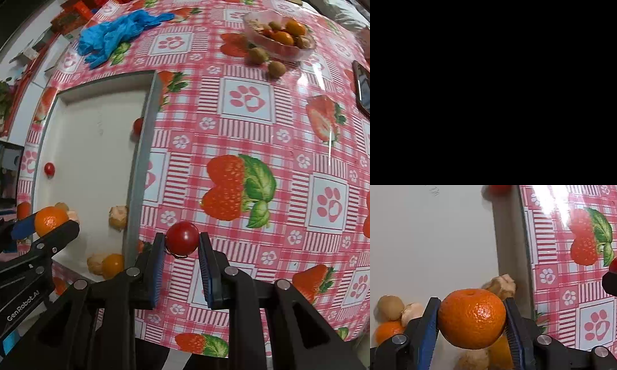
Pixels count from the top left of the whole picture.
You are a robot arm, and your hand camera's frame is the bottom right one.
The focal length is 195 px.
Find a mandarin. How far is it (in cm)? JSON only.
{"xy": [471, 317], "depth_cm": 9.6}
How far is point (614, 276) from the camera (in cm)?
12.1
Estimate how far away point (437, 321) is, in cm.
10.4
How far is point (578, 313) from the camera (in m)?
0.211
